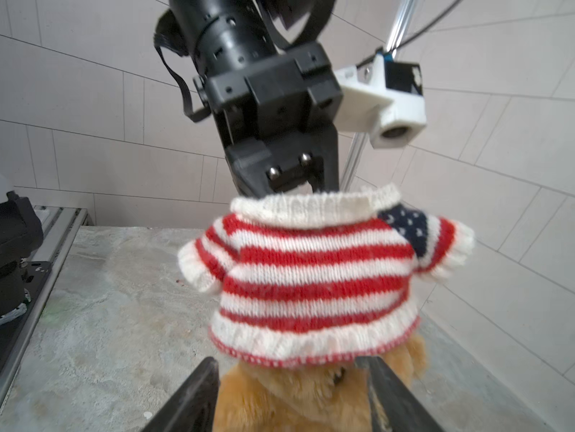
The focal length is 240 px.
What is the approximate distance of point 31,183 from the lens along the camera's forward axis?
1.700 feet

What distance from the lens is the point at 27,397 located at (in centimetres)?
24.4

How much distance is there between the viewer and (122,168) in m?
0.58

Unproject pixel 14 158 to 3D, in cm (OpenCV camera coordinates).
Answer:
(-54.9, -11.0, 49.3)

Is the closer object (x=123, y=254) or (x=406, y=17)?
(x=123, y=254)

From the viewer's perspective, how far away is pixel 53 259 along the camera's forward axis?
419 millimetres

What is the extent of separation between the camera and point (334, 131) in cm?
15.1

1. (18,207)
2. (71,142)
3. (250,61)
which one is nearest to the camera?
(250,61)

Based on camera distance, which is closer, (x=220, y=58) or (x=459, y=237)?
(x=459, y=237)

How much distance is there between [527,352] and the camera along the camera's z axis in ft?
1.44

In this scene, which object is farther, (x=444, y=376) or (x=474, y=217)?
(x=474, y=217)

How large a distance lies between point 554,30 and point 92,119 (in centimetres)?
89.3

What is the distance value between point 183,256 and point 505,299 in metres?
0.62

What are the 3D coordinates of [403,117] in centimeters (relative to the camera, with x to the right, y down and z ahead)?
(7.7, -6.0, 16.6)

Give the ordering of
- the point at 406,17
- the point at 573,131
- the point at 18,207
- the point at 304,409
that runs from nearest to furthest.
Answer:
the point at 304,409 < the point at 18,207 < the point at 573,131 < the point at 406,17

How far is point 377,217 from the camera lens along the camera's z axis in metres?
0.13

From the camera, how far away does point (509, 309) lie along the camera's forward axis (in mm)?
468

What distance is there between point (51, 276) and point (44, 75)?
355 mm

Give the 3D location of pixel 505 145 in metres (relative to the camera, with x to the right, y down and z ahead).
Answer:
(0.438, -0.130, 0.498)

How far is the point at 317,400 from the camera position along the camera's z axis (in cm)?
12.1

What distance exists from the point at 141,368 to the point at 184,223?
17.22 inches

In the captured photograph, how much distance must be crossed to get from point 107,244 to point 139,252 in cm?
6.3

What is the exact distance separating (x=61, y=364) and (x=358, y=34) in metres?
0.89
